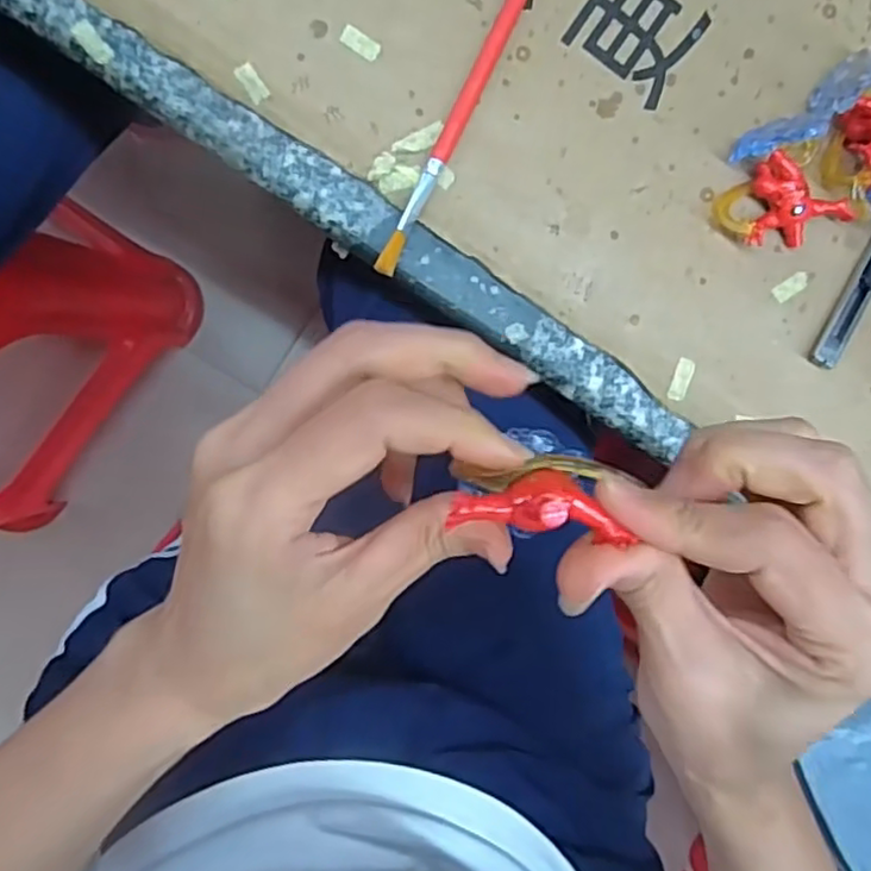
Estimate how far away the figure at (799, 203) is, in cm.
32.5
